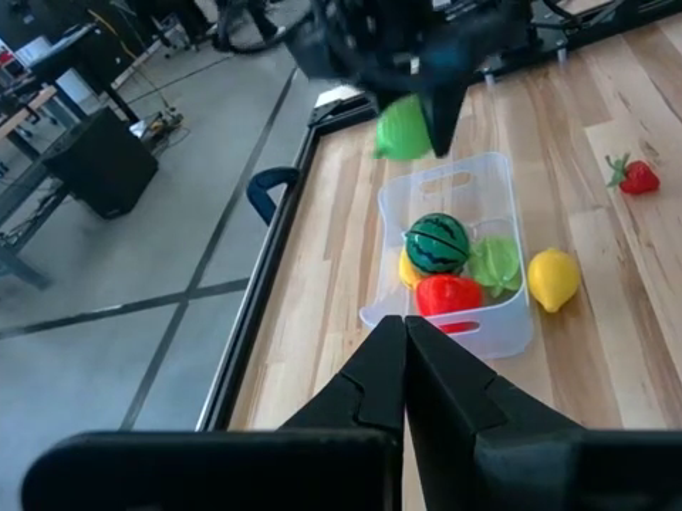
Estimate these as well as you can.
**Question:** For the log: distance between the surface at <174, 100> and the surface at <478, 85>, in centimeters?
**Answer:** roughly 414.2 centimeters

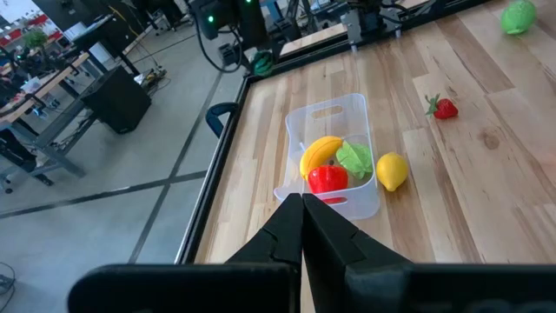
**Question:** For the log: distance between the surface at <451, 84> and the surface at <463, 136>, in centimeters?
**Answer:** roughly 13.2 centimeters

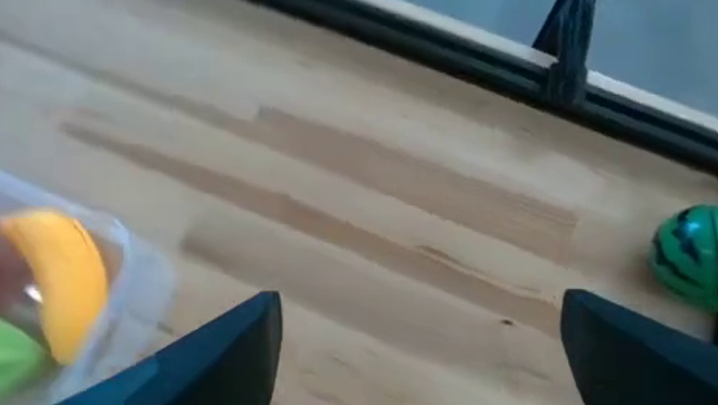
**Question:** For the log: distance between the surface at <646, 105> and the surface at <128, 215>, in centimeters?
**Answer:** roughly 34.9 centimeters

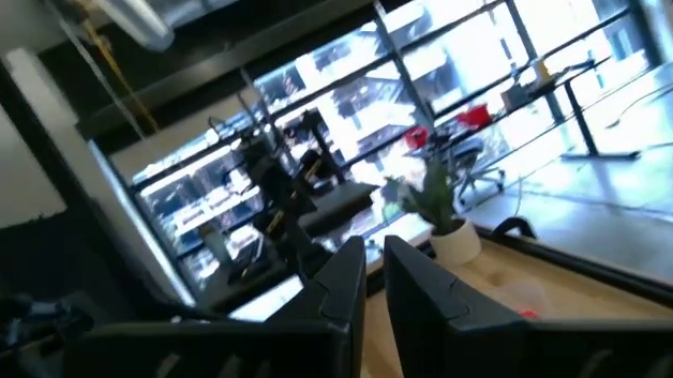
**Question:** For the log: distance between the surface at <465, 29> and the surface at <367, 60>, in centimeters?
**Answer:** roughly 102.7 centimeters

